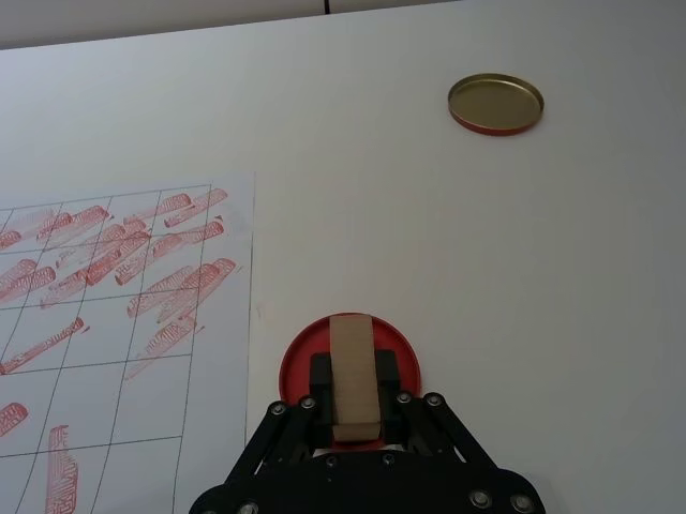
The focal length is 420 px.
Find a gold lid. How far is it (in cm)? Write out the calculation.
Location: (495, 103)
Opposite edges: (448, 104), (543, 104)
Span in the image = 543 - 448 = 95 px
True span ≈ 6.6 cm
Depth = focal length * true span / span in the image = 420 * 6.6 / 95 = 29.2 cm
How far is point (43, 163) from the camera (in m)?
0.29
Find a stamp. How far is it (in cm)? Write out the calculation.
Location: (353, 374)
Opposite edges: (352, 314), (357, 442)
Span in the image = sqrt((357 - 352)^2 + (442 - 314)^2) = 128 px
True span ≈ 4.9 cm
Depth = focal length * true span / span in the image = 420 * 4.9 / 128 = 16.1 cm
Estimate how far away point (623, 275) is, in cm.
22.1
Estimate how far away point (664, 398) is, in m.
0.19
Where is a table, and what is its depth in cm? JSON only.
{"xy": [429, 214], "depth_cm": 25.2}
